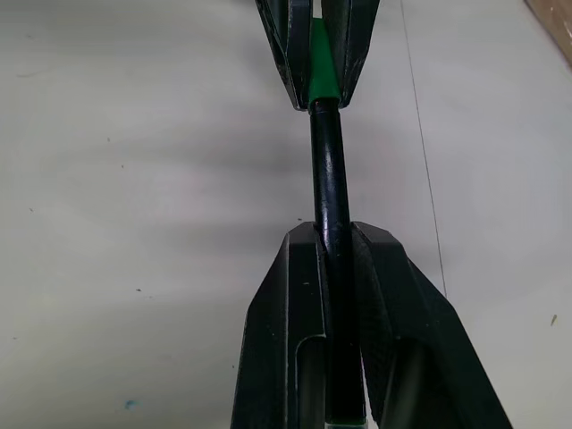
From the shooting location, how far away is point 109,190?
170 mm

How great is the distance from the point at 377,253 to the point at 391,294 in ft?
0.036

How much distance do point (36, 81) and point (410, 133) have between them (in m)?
0.246

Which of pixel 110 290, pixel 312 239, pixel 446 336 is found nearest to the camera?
pixel 446 336

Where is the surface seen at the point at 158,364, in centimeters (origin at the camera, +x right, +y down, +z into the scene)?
(-5.6, 6.8, 15.9)

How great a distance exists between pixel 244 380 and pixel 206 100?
0.587 ft

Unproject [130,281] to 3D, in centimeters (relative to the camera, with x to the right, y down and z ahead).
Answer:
(-7.0, 3.2, 16.3)

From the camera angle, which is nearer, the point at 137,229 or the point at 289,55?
the point at 289,55

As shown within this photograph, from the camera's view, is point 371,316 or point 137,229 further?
point 137,229

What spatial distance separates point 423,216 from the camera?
265 mm

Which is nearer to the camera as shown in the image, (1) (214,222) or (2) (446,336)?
(2) (446,336)

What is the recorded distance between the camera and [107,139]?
0.175 m

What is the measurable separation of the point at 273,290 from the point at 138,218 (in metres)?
0.125

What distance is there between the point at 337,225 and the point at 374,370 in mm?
36

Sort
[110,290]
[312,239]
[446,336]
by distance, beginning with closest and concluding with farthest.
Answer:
[446,336], [312,239], [110,290]

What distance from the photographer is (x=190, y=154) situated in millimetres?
193

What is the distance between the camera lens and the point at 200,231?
0.184 m

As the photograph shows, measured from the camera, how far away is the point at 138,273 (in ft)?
0.543

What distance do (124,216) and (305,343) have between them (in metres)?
0.138

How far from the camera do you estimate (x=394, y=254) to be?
0.239 feet

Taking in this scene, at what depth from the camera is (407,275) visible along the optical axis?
0.068 m

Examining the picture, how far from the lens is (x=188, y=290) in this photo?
17.4cm

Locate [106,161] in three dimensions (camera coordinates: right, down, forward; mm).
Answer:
(-86, -26, 172)
